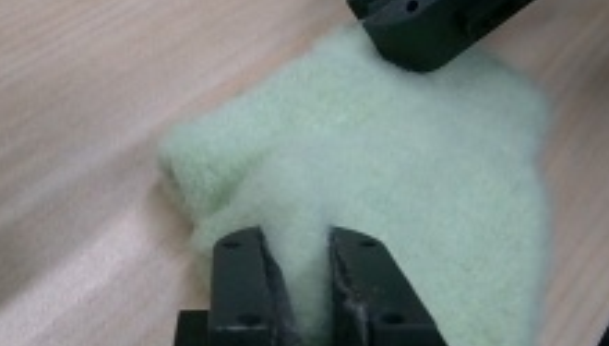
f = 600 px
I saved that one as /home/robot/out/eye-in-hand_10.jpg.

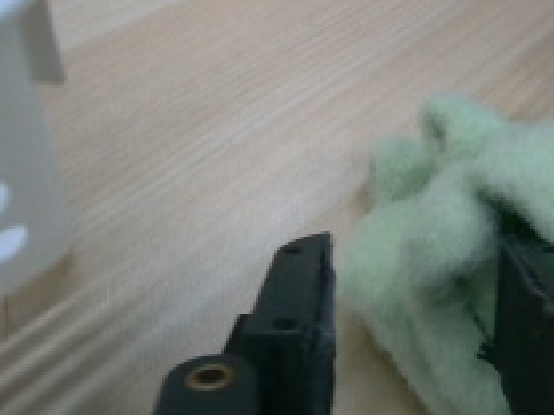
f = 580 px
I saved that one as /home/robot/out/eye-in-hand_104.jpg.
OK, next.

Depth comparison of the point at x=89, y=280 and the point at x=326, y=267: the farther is the point at x=89, y=280.
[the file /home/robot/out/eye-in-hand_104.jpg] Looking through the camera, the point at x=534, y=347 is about 76mm away.
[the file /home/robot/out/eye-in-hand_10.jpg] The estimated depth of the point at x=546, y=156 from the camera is 180mm.
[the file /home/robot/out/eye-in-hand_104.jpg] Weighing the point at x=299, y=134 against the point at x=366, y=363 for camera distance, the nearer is the point at x=366, y=363.
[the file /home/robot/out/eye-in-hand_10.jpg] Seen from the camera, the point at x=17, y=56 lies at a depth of 139mm.
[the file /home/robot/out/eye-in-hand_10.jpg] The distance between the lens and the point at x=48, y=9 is 150mm.
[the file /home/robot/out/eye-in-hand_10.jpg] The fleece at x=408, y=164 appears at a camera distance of 123mm.
